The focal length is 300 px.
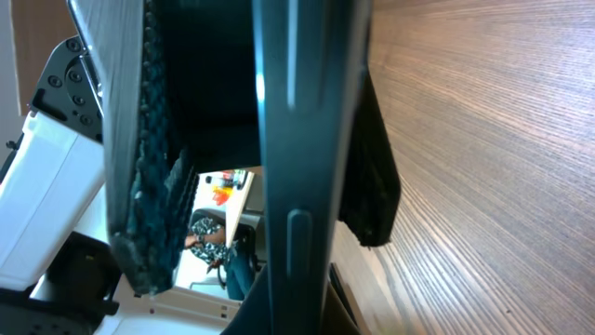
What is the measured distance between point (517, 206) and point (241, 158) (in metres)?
0.284

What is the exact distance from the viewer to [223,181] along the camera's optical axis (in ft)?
7.868

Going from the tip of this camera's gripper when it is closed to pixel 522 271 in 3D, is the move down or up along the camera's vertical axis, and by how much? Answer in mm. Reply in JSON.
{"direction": "down", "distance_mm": 59}

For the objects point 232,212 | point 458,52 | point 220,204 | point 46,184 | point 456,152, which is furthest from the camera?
point 220,204

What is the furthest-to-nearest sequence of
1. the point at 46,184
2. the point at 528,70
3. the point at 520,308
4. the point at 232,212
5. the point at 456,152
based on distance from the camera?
the point at 232,212 > the point at 456,152 > the point at 528,70 > the point at 520,308 > the point at 46,184

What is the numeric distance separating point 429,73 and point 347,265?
13.45 inches

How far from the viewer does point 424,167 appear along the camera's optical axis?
0.406 meters

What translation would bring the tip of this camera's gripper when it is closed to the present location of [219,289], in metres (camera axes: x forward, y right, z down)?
(2.465, -0.637, 1.013)

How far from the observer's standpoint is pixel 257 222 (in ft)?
9.033

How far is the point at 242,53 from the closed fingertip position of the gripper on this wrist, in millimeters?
77

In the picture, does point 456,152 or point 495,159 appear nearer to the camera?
point 495,159

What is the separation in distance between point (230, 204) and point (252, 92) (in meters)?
2.450

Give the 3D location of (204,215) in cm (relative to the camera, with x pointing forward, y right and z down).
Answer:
(265.4, -79.8, 42.8)

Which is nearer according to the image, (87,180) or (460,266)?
(87,180)

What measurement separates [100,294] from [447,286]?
371mm

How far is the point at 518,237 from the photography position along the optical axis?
0.276 metres

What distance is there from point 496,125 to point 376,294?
0.928ft

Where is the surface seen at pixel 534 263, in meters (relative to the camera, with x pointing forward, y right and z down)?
(0.259, 0.208, 0.084)

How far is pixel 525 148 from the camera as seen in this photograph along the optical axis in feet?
0.939

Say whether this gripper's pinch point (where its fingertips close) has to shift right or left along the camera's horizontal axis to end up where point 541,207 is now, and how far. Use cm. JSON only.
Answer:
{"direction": "right", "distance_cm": 21.8}

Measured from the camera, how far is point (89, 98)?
17.3 centimetres

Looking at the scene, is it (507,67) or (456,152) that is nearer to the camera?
(507,67)

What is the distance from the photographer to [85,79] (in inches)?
6.53

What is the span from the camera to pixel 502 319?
10.80 inches

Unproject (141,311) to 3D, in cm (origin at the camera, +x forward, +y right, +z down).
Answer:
(32.6, -16.7, 15.7)

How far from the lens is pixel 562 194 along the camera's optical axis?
250 mm
